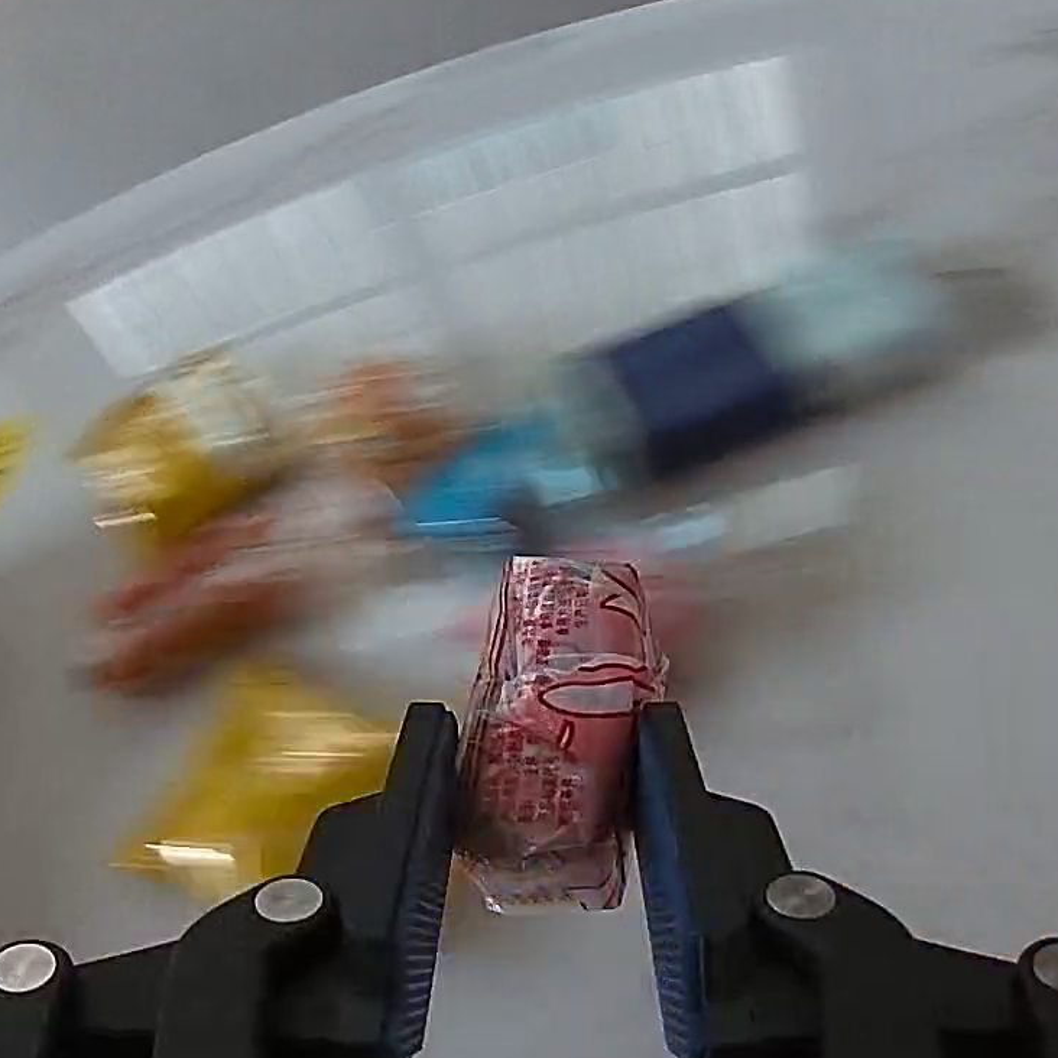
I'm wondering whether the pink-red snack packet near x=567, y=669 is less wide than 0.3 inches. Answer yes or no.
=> no
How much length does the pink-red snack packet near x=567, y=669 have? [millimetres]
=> 46 millimetres
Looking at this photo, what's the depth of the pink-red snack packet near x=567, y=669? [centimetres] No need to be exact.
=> 11 centimetres
